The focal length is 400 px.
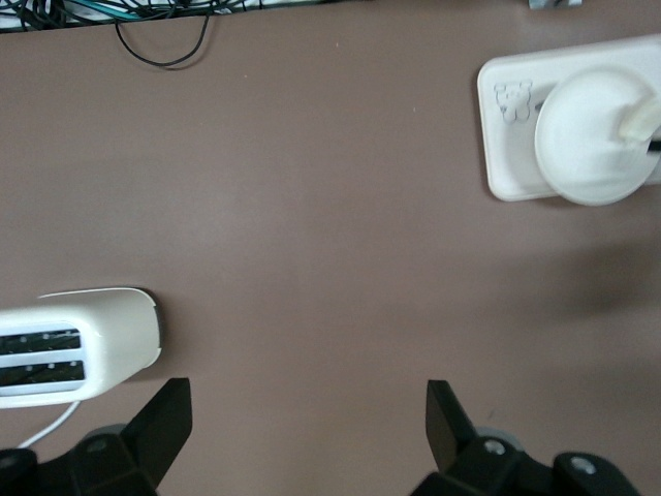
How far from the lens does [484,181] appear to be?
631 millimetres

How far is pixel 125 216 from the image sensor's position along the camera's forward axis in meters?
0.65

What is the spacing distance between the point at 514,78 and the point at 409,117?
0.17 meters

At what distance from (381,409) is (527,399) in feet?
0.78

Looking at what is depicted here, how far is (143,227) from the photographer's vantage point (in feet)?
2.13

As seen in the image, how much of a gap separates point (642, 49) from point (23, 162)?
996 millimetres

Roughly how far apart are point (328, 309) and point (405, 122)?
1.053ft

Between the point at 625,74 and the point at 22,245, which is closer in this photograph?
the point at 625,74

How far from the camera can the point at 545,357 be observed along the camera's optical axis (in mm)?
642

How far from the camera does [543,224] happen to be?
24.87 inches

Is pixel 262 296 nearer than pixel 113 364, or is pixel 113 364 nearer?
pixel 113 364

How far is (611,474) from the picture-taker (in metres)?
0.10

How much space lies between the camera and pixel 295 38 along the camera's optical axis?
24.72 inches

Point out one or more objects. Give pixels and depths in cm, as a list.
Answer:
- tray (505, 125): 62.0 cm
- plate (594, 133): 61.6 cm

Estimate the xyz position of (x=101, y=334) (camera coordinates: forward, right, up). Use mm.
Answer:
(507, -296, -104)

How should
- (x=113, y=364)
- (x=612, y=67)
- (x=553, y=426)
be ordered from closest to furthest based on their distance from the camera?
(x=113, y=364) → (x=612, y=67) → (x=553, y=426)

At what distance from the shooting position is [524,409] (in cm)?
64.7

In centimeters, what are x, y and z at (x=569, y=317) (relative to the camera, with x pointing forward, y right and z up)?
(63.7, 37.8, -10.5)
